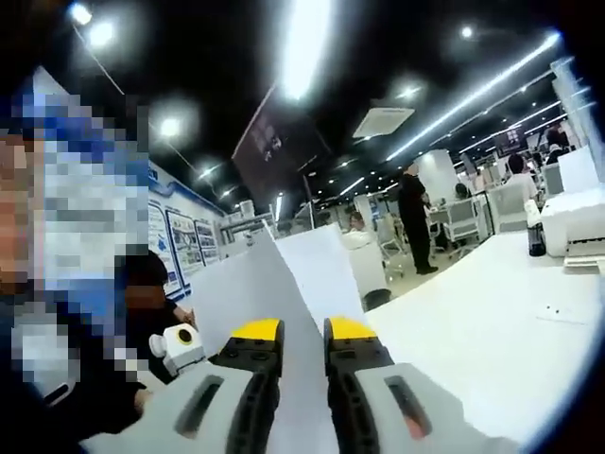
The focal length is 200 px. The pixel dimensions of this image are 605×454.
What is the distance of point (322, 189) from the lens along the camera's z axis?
5.20m

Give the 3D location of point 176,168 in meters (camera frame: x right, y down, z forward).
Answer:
(-2.154, -1.033, 2.763)

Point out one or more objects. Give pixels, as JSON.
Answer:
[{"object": "table", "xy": [492, 340]}]

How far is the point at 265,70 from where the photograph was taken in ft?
5.41

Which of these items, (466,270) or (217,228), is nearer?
(466,270)

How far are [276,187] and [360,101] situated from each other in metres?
2.68

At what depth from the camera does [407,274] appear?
2707mm

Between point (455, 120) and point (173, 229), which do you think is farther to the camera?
point (455, 120)

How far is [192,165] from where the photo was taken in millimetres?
3093

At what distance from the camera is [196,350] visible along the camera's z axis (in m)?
0.22

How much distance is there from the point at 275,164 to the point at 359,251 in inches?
54.78

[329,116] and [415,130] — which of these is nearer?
[329,116]

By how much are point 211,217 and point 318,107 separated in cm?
326.2

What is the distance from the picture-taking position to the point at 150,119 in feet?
5.25

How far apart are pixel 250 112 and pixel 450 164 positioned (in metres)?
6.09

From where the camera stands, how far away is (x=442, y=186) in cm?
485.7

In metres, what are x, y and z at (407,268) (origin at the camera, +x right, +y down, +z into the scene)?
(1.771, 0.652, 2.996)

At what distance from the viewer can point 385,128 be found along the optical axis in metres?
3.02
